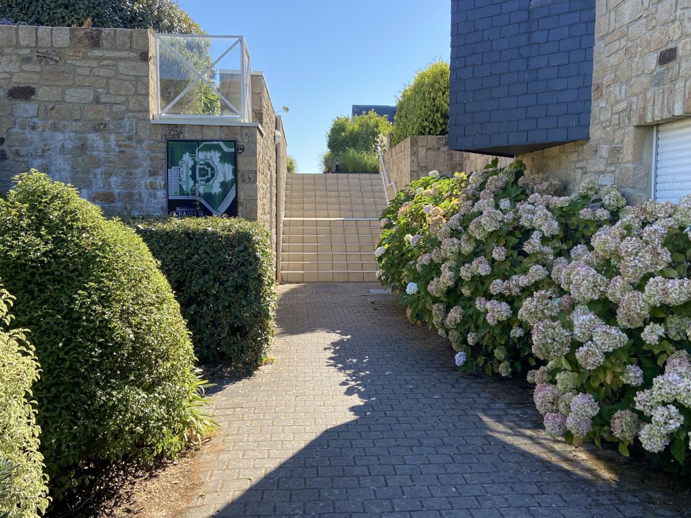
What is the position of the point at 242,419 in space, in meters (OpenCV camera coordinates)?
(-0.80, 1.24, 4.44)

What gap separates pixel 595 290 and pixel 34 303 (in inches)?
126

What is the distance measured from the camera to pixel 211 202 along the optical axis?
718cm

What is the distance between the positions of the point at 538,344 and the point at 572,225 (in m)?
1.48

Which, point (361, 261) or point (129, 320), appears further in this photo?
point (361, 261)

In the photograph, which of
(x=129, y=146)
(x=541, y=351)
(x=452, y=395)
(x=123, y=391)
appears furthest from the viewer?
(x=129, y=146)

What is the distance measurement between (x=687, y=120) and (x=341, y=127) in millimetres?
23316

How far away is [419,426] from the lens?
169 inches

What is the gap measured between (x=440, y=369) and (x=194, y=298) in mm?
2532

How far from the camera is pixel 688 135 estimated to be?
4406 millimetres

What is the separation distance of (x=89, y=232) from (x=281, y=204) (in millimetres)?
9317

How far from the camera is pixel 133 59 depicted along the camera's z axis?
688 centimetres

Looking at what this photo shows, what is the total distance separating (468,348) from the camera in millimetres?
5538

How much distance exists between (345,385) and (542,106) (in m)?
3.48

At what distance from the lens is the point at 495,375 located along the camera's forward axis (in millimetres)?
5571

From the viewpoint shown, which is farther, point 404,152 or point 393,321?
point 404,152

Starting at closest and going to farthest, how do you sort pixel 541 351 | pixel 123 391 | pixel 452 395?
1. pixel 123 391
2. pixel 541 351
3. pixel 452 395

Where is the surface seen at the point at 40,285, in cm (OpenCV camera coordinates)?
(-159, 14, 297)

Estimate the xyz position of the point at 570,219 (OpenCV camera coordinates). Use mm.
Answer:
(1935, -345, 4883)

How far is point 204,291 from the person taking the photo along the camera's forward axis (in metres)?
5.47

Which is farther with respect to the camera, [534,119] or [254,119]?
[254,119]

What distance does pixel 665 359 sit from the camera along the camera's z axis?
3158mm

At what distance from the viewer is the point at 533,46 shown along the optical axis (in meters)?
5.86
